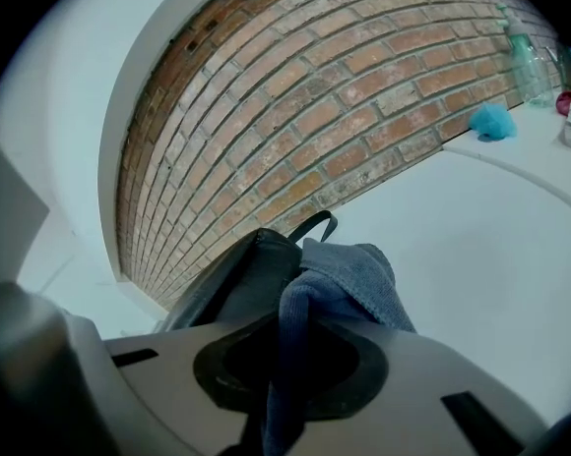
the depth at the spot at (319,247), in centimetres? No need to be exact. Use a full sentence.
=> As far as I can tell, the spot at (319,247) is 12 cm from the camera.
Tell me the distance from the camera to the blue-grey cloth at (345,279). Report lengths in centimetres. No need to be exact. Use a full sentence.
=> The blue-grey cloth at (345,279) appears at a camera distance of 9 cm.
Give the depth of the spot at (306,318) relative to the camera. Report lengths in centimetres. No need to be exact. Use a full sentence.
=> The camera sees the spot at (306,318) at a depth of 9 cm.
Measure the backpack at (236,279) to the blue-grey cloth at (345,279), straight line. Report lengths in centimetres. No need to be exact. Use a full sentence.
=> The Euclidean distance from the backpack at (236,279) to the blue-grey cloth at (345,279) measures 10 cm.
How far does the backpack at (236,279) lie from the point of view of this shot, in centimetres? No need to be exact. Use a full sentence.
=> Looking through the camera, the backpack at (236,279) is about 14 cm away.
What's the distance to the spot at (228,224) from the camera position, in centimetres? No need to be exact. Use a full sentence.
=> As far as I can tell, the spot at (228,224) is 51 cm from the camera.
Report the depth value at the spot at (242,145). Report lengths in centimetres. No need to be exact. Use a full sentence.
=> The image puts the spot at (242,145) at a depth of 36 cm.
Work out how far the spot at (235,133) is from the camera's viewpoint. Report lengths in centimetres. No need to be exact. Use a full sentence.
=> The depth of the spot at (235,133) is 34 cm.
